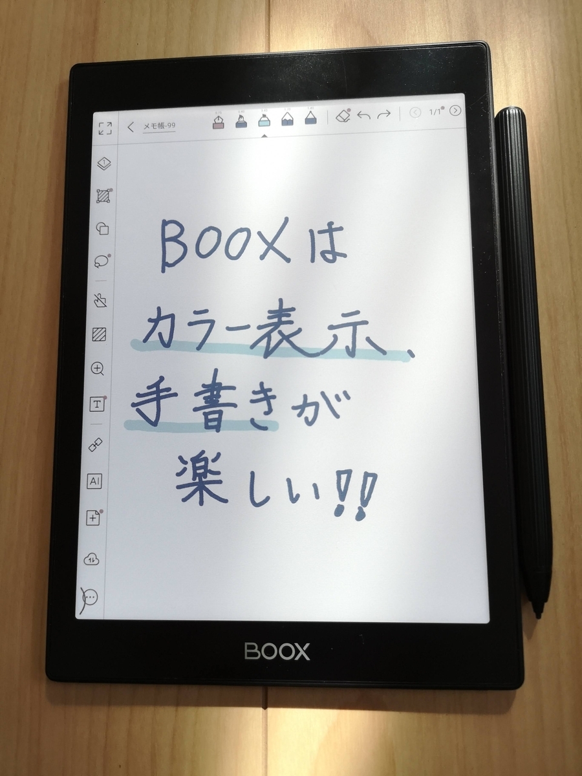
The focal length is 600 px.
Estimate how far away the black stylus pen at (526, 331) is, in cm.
17.9
